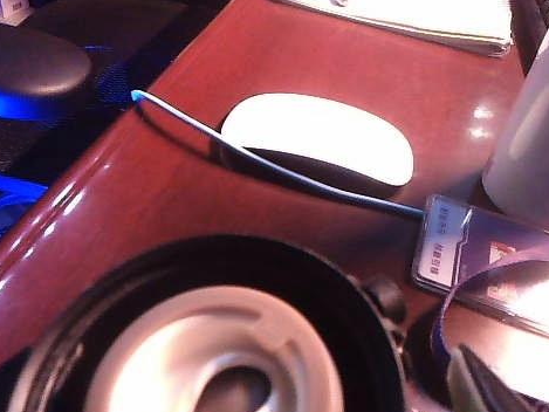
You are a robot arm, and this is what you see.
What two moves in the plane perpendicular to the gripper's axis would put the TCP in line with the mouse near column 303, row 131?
0.8 cm to the right and 7.5 cm down
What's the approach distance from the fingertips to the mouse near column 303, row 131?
21.1 cm
